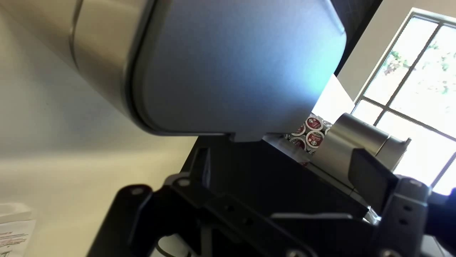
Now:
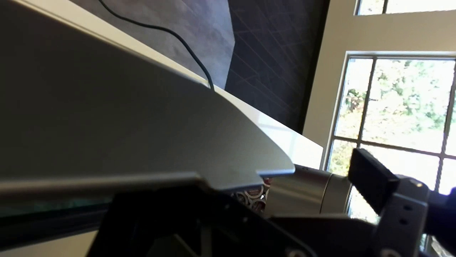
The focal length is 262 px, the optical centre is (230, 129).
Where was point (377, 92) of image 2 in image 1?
[426, 62]
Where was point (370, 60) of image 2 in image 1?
[434, 25]
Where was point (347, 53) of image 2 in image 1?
[412, 10]
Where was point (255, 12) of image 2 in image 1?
out of view
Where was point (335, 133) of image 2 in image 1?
[365, 94]
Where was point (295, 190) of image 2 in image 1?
[350, 140]
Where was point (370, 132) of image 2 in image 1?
[400, 102]
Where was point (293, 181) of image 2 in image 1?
[350, 132]
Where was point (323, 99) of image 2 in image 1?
[366, 55]
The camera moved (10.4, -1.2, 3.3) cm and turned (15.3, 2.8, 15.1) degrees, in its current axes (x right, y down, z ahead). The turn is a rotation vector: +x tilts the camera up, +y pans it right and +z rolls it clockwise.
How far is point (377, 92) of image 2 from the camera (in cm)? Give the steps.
Same point in image 1: (426, 62)
Lens distortion: small
Corrected for the turn = (426, 62) rotated by (-15.3, -2.8, -15.1) degrees = (384, 91)
Disparity in x = 384 - 377 = 7 px, too small to triangulate
Estimated depth: about 318.7 cm
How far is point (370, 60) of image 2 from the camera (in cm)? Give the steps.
Same point in image 1: (434, 25)
Lens distortion: small
Corrected for the turn = (434, 25) rotated by (-15.3, -2.8, -15.1) degrees = (377, 60)
Disparity in x = 377 - 370 = 7 px, too small to triangulate
Estimated depth: about 327.0 cm
